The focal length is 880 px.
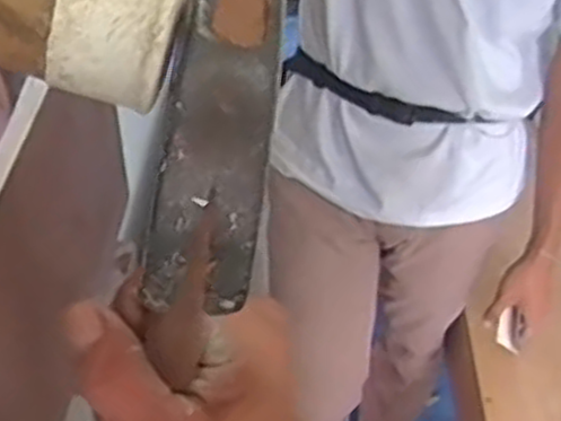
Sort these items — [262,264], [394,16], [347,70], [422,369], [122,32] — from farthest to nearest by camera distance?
[422,369], [262,264], [347,70], [394,16], [122,32]

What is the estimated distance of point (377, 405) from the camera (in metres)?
1.652

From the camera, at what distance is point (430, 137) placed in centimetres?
109.3

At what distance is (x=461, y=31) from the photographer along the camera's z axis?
3.279 ft

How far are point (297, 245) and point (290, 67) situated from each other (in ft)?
0.829

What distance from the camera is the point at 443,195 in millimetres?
1140

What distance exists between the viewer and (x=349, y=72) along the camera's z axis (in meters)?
1.105

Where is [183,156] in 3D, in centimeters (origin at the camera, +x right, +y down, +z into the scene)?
(-2.1, -1.2, 19.1)

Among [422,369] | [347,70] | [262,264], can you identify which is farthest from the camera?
[422,369]

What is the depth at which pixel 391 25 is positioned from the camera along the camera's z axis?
3.332ft

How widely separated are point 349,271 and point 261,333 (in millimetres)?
916

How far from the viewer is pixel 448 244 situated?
4.002 feet

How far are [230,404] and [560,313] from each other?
1.038 meters

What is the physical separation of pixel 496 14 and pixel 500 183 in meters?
0.243

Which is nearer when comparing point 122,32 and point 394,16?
point 122,32

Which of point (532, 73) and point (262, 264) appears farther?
point (262, 264)

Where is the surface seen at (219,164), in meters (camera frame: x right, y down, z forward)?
(-0.013, -0.010, 0.193)

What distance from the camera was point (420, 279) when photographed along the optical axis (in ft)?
4.195

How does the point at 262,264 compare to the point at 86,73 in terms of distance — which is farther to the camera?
the point at 262,264

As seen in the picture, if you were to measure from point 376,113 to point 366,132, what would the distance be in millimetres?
30

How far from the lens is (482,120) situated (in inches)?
42.54

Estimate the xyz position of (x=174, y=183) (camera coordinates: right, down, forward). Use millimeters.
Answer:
(-23, -6, 193)

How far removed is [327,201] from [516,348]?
342mm
